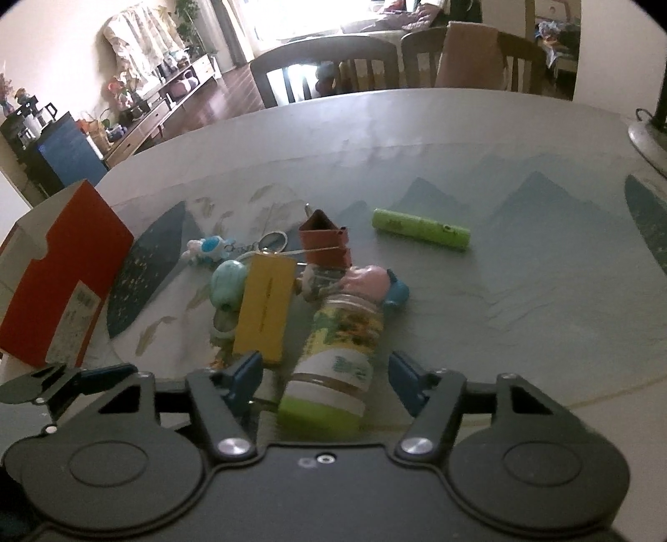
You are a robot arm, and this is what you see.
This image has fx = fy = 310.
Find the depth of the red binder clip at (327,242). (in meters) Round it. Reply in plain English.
Looks like 0.20 m.

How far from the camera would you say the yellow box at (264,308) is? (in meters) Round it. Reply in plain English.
Approximately 0.19 m.

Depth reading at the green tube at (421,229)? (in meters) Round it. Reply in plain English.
0.23 m, roughly.

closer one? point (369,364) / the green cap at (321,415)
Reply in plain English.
The green cap at (321,415) sits closer.

